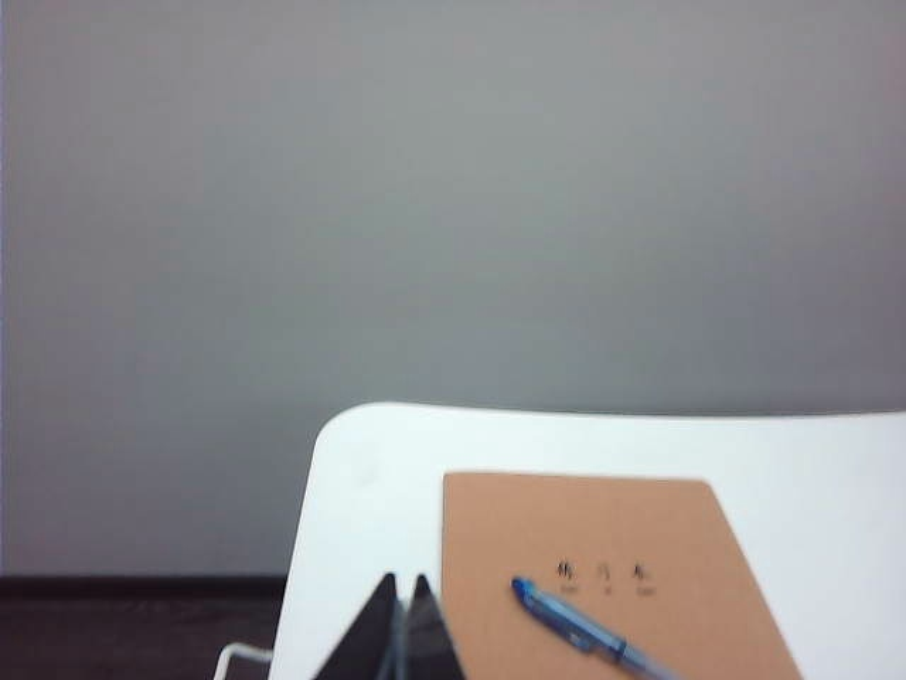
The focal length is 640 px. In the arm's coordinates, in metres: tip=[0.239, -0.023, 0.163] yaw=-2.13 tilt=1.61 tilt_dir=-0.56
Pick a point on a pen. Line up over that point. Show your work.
Pen: pixel (571, 624)
Where the gripper would land: below the picture
Offset right in the picture ≈ 0.061 m
Offset up in the picture ≈ 0.163 m
Picture right, in the arm's axes = (cos(yaw), sin(yaw)) = (cos(-2.13), sin(-2.13)) = (-0.531, -0.848)
Picture up, in the arm's axes = (-sin(yaw), cos(yaw)) = (0.848, -0.531)
Move = offset right × picture right + offset up × picture up = 0.061 × (-0.531, -0.848) + 0.163 × (0.848, -0.531) = (0.106, -0.138) m
Target = tip + move = (0.239, -0.023) + (0.106, -0.138) = (0.345, -0.161) m
Distance to move = √(0.106² + (-0.138)²) = 0.174 m
Lined up already (within 0.02 m)? 0.174 ≥ 0.02, so no
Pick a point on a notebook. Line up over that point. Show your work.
Notebook: pixel (643, 553)
Where the gripper would land: below the picture
Offset right in the picture ≈ 0.112 m
Offset up in the picture ≈ 0.219 m
Picture right, in the arm's axes = (cos(yaw), sin(yaw)) = (cos(-2.13), sin(-2.13)) = (-0.531, -0.848)
Picture up, in the arm's axes = (-sin(yaw), cos(yaw)) = (0.848, -0.531)
Move = offset right × picture right + offset up × picture up = 0.112 × (-0.531, -0.848) + 0.219 × (0.848, -0.531) = (0.126, -0.211) m
Target = tip + move = (0.239, -0.023) + (0.126, -0.211) = (0.365, -0.234) m
Distance to move = √(0.126² + (-0.211)²) = 0.246 m
Lined up already (within 0.02 m)? 0.246 ≥ 0.02, so no
